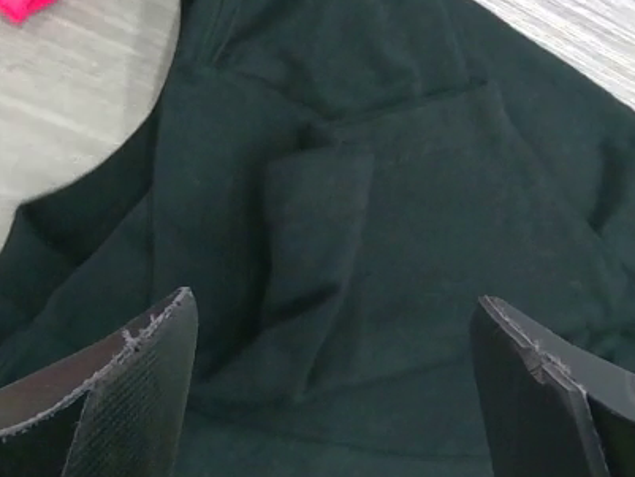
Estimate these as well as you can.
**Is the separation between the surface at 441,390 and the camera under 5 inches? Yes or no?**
no

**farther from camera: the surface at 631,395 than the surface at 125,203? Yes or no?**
no

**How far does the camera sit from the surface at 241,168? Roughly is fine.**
9 inches

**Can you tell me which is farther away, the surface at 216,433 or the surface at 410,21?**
the surface at 410,21

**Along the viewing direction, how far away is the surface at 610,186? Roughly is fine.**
12 inches

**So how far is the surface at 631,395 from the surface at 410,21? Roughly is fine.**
8 inches

